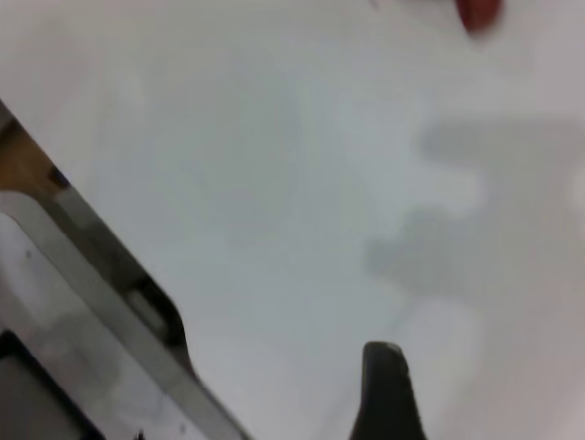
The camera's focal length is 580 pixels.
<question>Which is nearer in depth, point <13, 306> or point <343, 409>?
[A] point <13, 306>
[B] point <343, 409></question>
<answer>B</answer>
